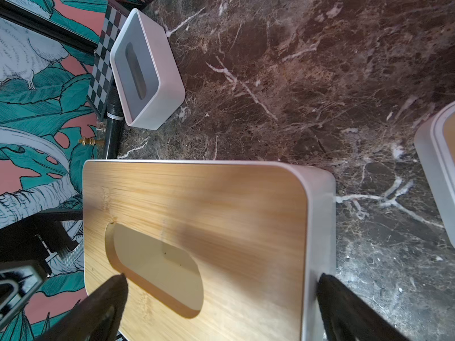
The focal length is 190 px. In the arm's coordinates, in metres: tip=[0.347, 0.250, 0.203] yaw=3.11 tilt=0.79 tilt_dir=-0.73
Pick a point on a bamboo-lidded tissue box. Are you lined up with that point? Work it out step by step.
Bamboo-lidded tissue box: at (217, 235)
Spot straight below the gripper: (220, 284)
Error right in the image ~ -0.001 m
Error up in the image ~ 0.023 m
Image right, in the arm's axes = (cos(yaw), sin(yaw)) = (cos(3.11), sin(3.11)) = (-1.000, 0.032)
Image up, in the arm's axes = (-sin(yaw), cos(yaw)) = (-0.032, -1.000)
Move = error right * image right + error up * image up = -0.001 * (-1.000, 0.032) + 0.023 * (-0.032, -1.000) = (0.000, -0.023) m
Target = tip + move = (0.347, 0.250) + (0.000, -0.023) = (0.347, 0.227) m
Length of the move = sqrt(0.000**2 + (-0.023)**2) = 0.023 m
Lined up (within 0.02 m)? 0.023 >= 0.02, so no
